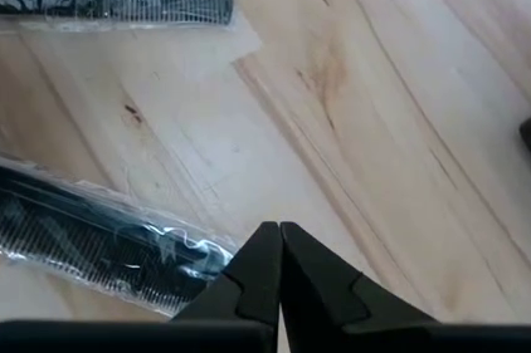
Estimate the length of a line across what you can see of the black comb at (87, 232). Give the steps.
Physical span ≈ 3.3 cm
Edges: (71, 278), (99, 200)
Span in the image = √((99 - 71)² + (278 - 200)²) = 83 px
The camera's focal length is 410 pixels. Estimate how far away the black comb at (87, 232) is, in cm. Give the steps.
Distance = focal length · physical span / span in the image = 410 · 3.3 / 83 = 16.3 cm
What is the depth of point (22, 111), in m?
0.176
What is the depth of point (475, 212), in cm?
20.3
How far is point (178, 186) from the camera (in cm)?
18.0
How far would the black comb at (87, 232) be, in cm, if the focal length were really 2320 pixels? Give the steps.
Distance = focal length · physical span / span in the image = 2320 · 3.3 / 83 = 92.2 cm
